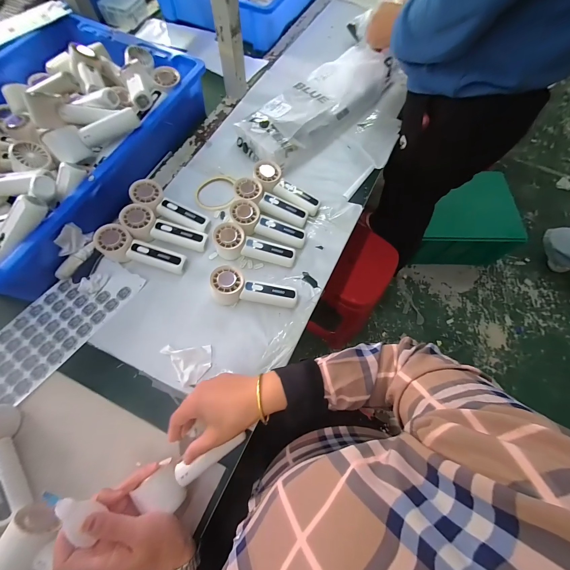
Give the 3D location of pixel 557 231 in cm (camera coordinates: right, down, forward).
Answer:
(131.6, -25.8, 126.9)

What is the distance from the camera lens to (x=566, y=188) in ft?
5.22

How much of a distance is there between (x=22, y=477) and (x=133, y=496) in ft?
0.61

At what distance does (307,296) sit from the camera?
50.6 centimetres

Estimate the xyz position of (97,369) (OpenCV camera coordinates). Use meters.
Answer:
(-0.312, 0.140, 0.437)

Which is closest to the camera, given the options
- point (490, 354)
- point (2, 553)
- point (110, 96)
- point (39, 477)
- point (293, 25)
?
point (2, 553)

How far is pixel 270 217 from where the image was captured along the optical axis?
528 mm

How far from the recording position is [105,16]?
78.6 centimetres

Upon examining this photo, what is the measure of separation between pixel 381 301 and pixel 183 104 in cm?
109.0

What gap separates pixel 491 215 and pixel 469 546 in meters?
1.49

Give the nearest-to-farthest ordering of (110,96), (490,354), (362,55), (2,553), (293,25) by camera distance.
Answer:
1. (2,553)
2. (110,96)
3. (362,55)
4. (293,25)
5. (490,354)

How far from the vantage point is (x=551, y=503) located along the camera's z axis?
127 millimetres

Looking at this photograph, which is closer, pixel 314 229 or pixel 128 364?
pixel 128 364

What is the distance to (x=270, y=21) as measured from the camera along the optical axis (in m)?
0.73

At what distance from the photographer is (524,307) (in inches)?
51.25

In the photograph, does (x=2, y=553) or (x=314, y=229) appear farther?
(x=314, y=229)

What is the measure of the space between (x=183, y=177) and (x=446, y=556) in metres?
0.66

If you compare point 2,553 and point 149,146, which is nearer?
point 2,553

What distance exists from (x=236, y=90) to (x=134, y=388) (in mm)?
727

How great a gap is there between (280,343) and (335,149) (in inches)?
19.46

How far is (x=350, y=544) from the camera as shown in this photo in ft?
0.57

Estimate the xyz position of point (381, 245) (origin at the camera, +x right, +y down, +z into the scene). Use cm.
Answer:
(31.7, -13.0, 86.5)

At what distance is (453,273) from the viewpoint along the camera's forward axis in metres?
1.34
